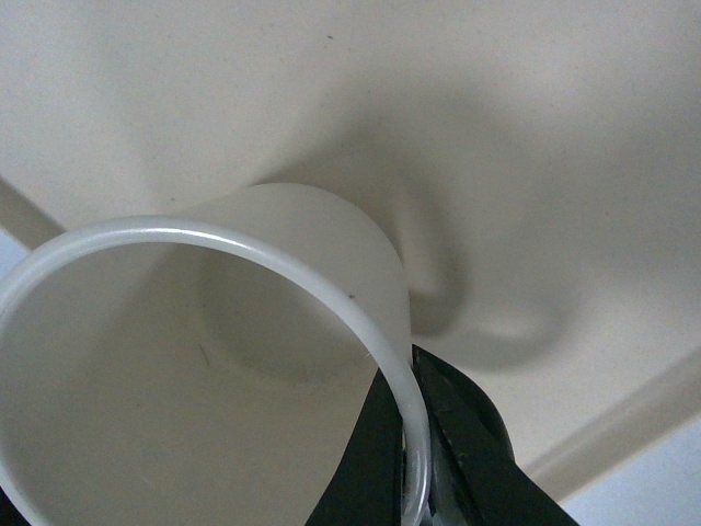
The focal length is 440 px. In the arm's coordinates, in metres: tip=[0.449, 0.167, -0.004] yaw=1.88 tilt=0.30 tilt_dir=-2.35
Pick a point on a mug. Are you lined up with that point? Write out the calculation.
Mug: pixel (220, 363)
Where the gripper would land: (395, 290)
Gap right in the picture ≈ -0.066 m
Gap up in the picture ≈ -0.033 m
Picture right, in the arm's axes = (cos(yaw), sin(yaw)) = (cos(1.88), sin(1.88)) = (-0.304, 0.953)
Picture up, in the arm's axes = (-sin(yaw), cos(yaw)) = (-0.953, -0.304)
Move = gap right · picture right + gap up · picture up = -0.066 · (-0.304, 0.953) + (-0.033) · (-0.953, -0.304) = (0.052, -0.053) m
Goal = tip + move = (0.449, 0.167) + (0.052, -0.053) = (0.501, 0.114) m
Length of the move = √(0.052² + (-0.053)²) = 0.074 m
Lined up (within 0.02 m)? 0.074 ≥ 0.02, so no
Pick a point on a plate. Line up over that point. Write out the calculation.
Plate: pixel (493, 132)
Where the gripper would land: (395, 290)
Gap right in the picture ≈ 0.029 m
Gap up in the picture ≈ 0.055 m
Picture right, in the arm's axes = (cos(yaw), sin(yaw)) = (cos(1.88), sin(1.88)) = (-0.304, 0.953)
Picture up, in the arm's axes = (-sin(yaw), cos(yaw)) = (-0.953, -0.304)
Move = gap right · picture right + gap up · picture up = 0.029 · (-0.304, 0.953) + 0.055 · (-0.953, -0.304) = (-0.061, 0.011) m
Goal = tip + move = (0.449, 0.167) + (-0.061, 0.011) = (0.388, 0.178) m
Length of the move = √((-0.061)² + 0.011²) = 0.062 m
Lined up before moving (within 0.02 m)? 0.062 ≥ 0.02, so no
